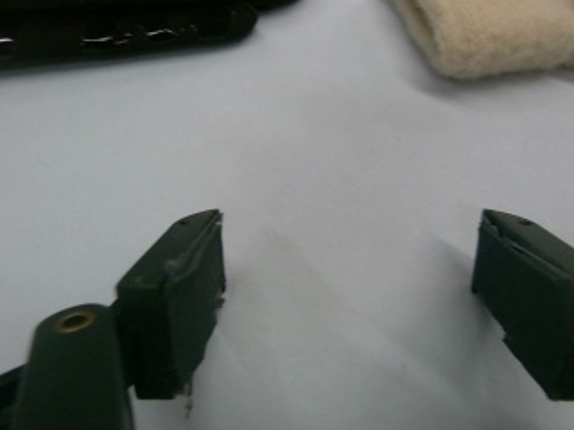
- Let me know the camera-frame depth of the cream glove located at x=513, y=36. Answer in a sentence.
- The estimated depth of the cream glove located at x=513, y=36 from the camera is 12.3 centimetres.
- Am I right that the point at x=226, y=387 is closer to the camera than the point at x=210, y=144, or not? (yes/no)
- yes
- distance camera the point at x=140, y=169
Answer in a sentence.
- Relative to the camera, the point at x=140, y=169 sits at a depth of 13.1 centimetres.
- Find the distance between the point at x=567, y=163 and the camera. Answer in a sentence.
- The camera depth at the point at x=567, y=163 is 12.2 centimetres.
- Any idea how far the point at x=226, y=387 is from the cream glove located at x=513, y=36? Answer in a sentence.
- In the real scene, the point at x=226, y=387 and the cream glove located at x=513, y=36 are separated by 13.8 centimetres, point to point.
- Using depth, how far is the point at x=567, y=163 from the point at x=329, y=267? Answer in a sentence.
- Going straight from the point at x=567, y=163 to the point at x=329, y=267 covers 8.8 centimetres.
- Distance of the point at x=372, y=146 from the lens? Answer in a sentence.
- The distance from the camera to the point at x=372, y=146 is 13.0 centimetres.
